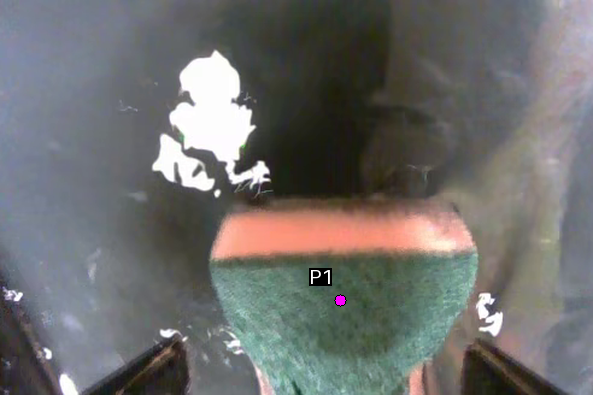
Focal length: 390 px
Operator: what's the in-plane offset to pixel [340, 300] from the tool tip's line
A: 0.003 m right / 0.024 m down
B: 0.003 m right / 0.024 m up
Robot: B: 0.003 m right / 0.024 m up
